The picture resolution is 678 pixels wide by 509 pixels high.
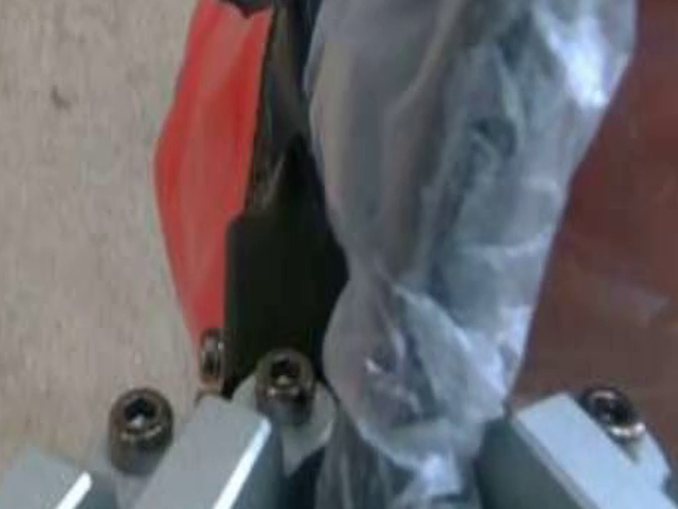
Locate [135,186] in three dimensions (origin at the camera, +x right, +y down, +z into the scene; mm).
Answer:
(-123, -31, 422)

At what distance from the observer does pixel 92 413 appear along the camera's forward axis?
0.403 metres

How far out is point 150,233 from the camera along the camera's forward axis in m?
0.425

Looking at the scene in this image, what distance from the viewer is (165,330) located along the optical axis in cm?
42.8

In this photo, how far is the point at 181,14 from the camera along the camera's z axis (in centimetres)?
44.1

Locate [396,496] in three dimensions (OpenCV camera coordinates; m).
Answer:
(0.006, 0.021, 0.088)

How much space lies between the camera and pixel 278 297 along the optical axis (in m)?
0.118

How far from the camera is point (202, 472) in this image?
3.28 inches

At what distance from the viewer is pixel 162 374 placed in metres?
0.426

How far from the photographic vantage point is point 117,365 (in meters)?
0.412

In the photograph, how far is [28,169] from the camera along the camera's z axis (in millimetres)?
390
